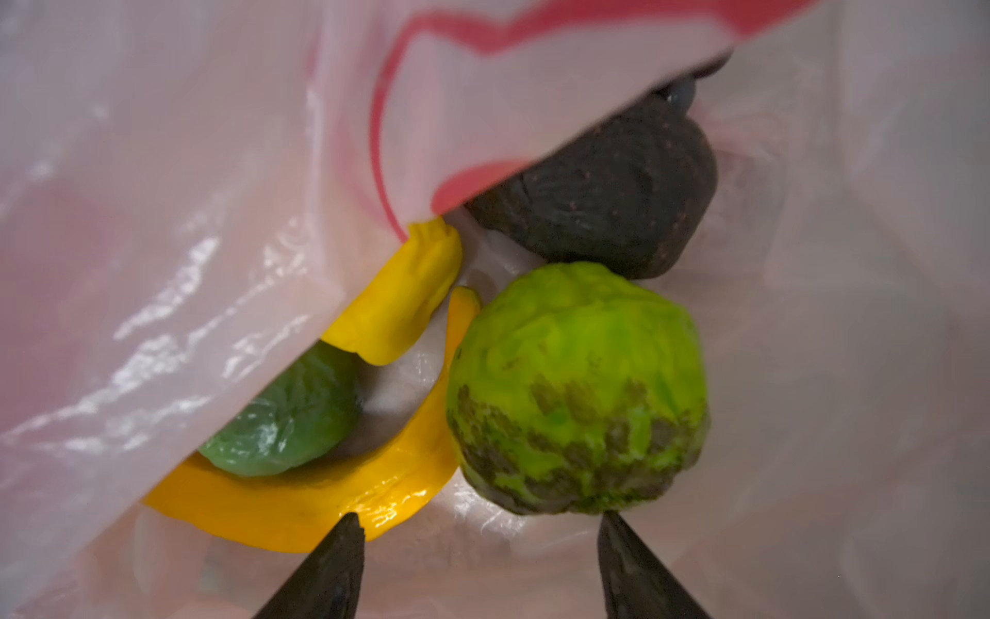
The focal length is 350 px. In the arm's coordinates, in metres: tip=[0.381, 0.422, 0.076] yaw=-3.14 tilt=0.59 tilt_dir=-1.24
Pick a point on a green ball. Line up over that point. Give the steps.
Green ball: pixel (579, 401)
Where the gripper would land: (499, 473)
Gap right in the picture ≈ 0.027 m
Gap up in the picture ≈ 0.035 m
Picture right, in the arm's axes = (cos(yaw), sin(yaw)) = (cos(-3.14), sin(-3.14)) = (-1.000, -0.002)
Picture up, in the arm's axes = (-sin(yaw), cos(yaw)) = (0.002, -1.000)
Move = gap right * picture right + gap up * picture up = 0.027 * (-1.000, -0.002) + 0.035 * (0.002, -1.000) = (-0.027, -0.035) m
Target = tip + move = (0.381, 0.422) + (-0.027, -0.035) = (0.354, 0.387) m
Length of the move = sqrt((-0.027)^2 + (-0.035)^2) = 0.044 m
Lined up before the move (within 0.02 m)? 0.044 >= 0.02, so no
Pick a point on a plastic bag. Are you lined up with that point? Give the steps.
Plastic bag: pixel (826, 514)
Where the gripper would land: (499, 473)
Gap right in the picture ≈ 0.118 m
Gap up in the picture ≈ -0.007 m
Picture right, in the arm's axes = (cos(yaw), sin(yaw)) = (cos(-3.14), sin(-3.14)) = (-1.000, -0.002)
Picture up, in the arm's axes = (-sin(yaw), cos(yaw)) = (0.002, -1.000)
Move = gap right * picture right + gap up * picture up = 0.118 * (-1.000, -0.002) + (-0.007) * (0.002, -1.000) = (-0.118, 0.007) m
Target = tip + move = (0.381, 0.422) + (-0.118, 0.007) = (0.263, 0.429) m
Length of the move = sqrt((-0.118)^2 + 0.007^2) = 0.118 m
Lined up (within 0.02 m)? 0.118 >= 0.02, so no
